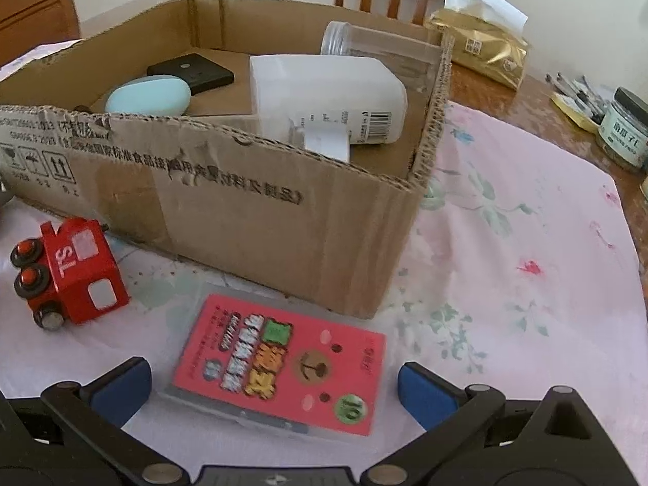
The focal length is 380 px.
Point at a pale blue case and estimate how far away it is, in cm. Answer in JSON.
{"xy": [148, 97], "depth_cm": 21.5}
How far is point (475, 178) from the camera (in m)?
0.23
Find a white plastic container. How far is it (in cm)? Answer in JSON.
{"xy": [330, 93], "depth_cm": 18.2}
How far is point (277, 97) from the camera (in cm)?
18.1
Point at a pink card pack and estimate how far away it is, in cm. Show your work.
Position in the image: (283, 369)
Endpoints: (185, 343), (378, 392)
Size in the image = √((378 - 185)² + (392 - 343)²) = 199 px
Real size ≈ 7.8 cm
Distance from the camera = focal length · real size / size in the image = 380 · 7.8 / 199 = 14.9 cm
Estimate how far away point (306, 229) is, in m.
0.13
